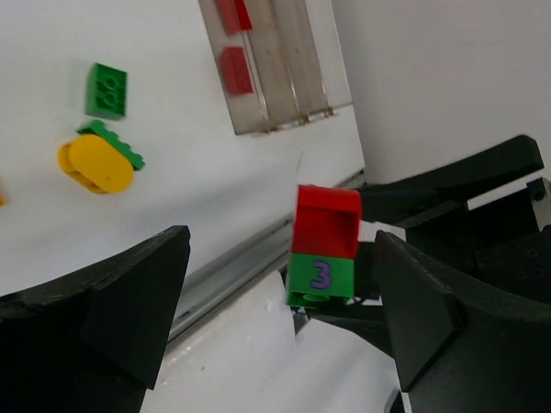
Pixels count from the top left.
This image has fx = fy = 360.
Input: If the camera focused exactly on the green brick at x=317, y=277, would the green lego at x=95, y=128 be blurred because it lies in front of the focus or behind the focus?
Output: Behind the focus.
Input: If the true camera distance of the green brick at x=317, y=277 were mistakenly recorded as the distance of the green lego at x=95, y=128, would the recorded value for the green lego at x=95, y=128 be too high or too low?
Output: Too low.
Input: Going to the green lego at x=95, y=128 after the green brick at x=317, y=277, would the gripper head left or right?
Output: Left.
Input: Which direction, right or left, would you tug the green lego at x=95, y=128 to get it nearer the middle of the image?
Output: Right.
